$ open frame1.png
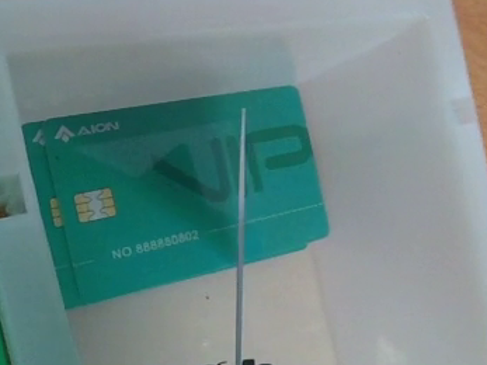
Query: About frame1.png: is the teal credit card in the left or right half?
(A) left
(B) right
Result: (A)
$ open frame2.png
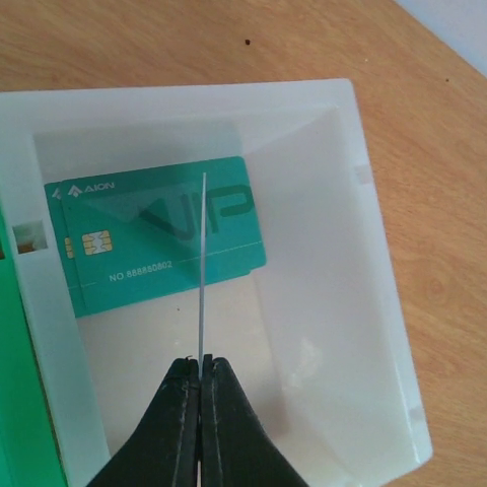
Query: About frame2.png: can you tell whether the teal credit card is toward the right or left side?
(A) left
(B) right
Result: (A)
